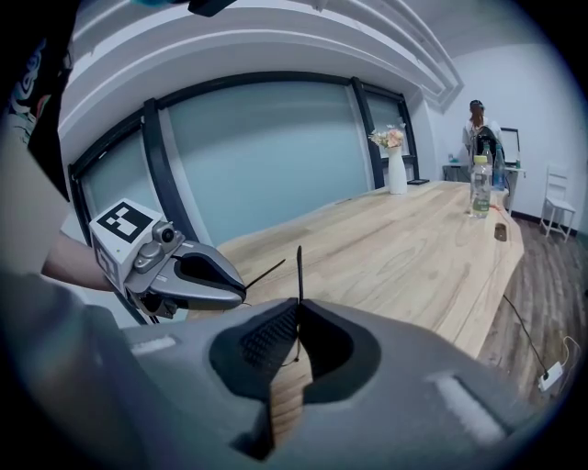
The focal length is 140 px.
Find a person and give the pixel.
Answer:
[477,128]

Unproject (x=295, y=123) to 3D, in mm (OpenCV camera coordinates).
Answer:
(-5, -879, 956)

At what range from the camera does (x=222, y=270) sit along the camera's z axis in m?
0.175

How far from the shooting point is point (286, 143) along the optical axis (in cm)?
98.1

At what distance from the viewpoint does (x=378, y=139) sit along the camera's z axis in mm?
563

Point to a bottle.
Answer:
(477, 188)

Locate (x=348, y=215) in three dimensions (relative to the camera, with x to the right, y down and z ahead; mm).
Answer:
(220, -69, 556)

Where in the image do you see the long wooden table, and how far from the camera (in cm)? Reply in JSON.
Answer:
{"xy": [414, 247], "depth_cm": 24.8}

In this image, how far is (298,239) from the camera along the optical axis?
0.478m

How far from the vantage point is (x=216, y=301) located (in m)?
0.134

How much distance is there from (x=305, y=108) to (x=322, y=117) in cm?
17.4

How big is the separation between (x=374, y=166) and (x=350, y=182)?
33.2 centimetres

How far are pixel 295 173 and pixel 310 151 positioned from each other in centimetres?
23.0

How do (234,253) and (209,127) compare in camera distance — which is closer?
(234,253)

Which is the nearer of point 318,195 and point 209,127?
point 209,127

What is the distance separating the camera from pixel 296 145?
1010 millimetres

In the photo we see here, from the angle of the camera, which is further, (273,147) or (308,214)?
(273,147)

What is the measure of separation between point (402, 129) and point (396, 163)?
1.651m

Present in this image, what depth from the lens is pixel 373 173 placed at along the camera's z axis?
4.225 feet

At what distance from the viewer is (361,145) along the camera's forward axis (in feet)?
3.947
